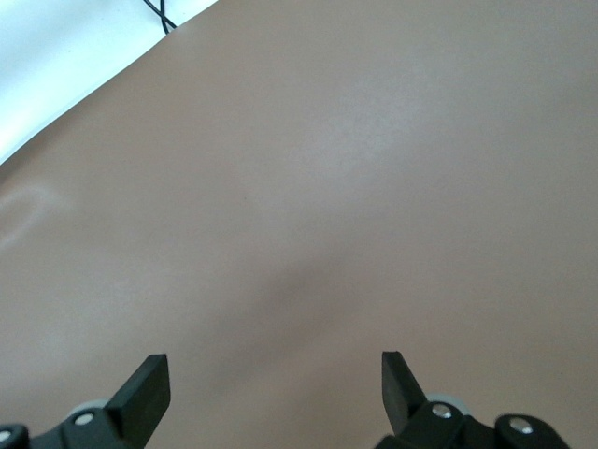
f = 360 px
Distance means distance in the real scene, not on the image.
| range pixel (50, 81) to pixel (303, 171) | 45 cm |
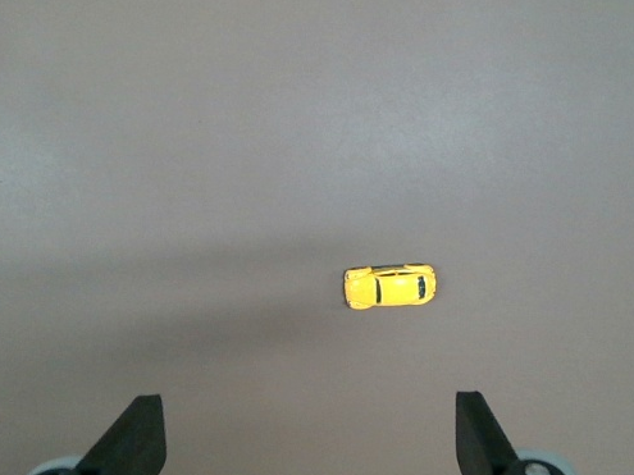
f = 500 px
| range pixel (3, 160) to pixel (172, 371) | 32 cm |
